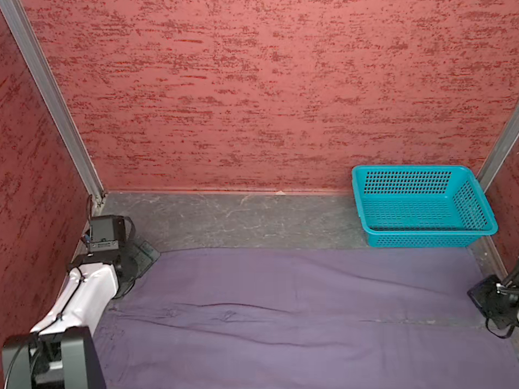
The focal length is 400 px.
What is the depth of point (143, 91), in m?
1.001
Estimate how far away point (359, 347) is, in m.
0.927
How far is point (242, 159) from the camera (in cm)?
116.9
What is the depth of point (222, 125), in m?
1.071
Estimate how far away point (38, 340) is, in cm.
47.5
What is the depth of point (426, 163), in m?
1.193
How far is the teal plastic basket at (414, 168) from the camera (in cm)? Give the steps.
True size: about 37.1 cm
Opposite edges: (352, 167), (477, 168)
Apparent size = sqrt((477 - 352)^2 + (168 - 167)^2) = 125 px
Depth = focal length * true size / apparent size = 400 * 37.1 / 125 = 118.7 cm
